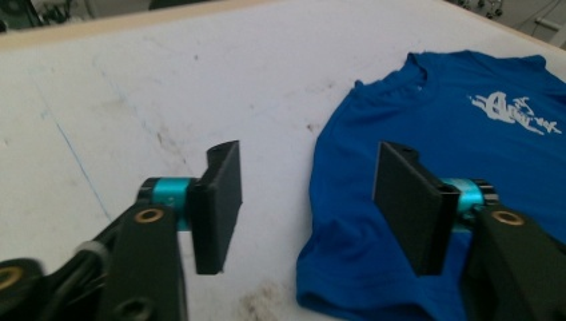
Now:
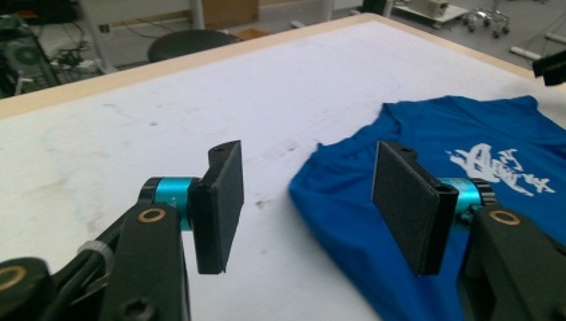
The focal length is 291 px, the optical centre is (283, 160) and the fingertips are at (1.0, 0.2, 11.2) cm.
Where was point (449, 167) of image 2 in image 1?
[471, 110]
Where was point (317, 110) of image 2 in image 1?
[348, 56]
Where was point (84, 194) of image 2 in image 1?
[145, 111]
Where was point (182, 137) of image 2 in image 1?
[225, 70]
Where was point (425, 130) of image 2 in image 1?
[448, 78]
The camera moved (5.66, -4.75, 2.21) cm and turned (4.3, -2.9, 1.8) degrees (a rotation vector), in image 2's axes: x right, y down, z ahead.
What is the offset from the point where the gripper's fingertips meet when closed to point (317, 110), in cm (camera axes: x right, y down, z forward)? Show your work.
Match in image 1: (348, 56)
Lens distortion: small
Corrected for the turn = (348, 56) rotated by (-4.3, 2.9, -1.8) degrees = (359, 77)
Disparity in x = 359 - 317 = 42 px
Pixels from centre = 359 - 283 = 76 px
Depth = (focal length · move right - pixels from centre · move ahead) / disparity = (291 · 5.66 - 76 · 2.21) / 42 = (1647.06 - 167.96) / 42 = 1479.1 / 42 = 35.2 cm
Right of the camera = (x - centre x) · depth / focal length = (317 - 283) · 35.2 / 291 = 4.1 cm
Down from the camera = (y - centre y) · depth / focal length = (110 - 160) · 35.2 / 291 = -6.0 cm
Offset = (right, down, depth) - fingertips = (4.1, -6.0, 35.2) - (1.0, 0.2, 11.2) = (3.1, -6.2, 24.0) cm
Between the fingers? no
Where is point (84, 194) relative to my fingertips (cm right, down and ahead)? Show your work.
Match in image 1: (145, 111)
Lens distortion: small
Corrected for the turn = (145, 111) rotated by (-4.3, 2.9, -1.8) degrees = (163, 138)
Disparity in x = 163 - 84 = 79 px
Pixels from centre = 163 - 283 = -120 px
Depth = (focal length · move right - pixels from centre · move ahead) / disparity = (291 · 5.66 - (-120) · 2.21) / 79 = (1647.06 - (-265.2)) / 79 = 1912.26 / 79 = 24.2 cm
Right of the camera ≈ -16.7 cm
Down from the camera ≈ 2.9 cm
Offset = (right, down, depth) - fingertips = (-16.7, 2.9, 24.2) - (1.0, 0.2, 11.2) = (-17.7, 2.7, 13.0) cm
Between the fingers? no
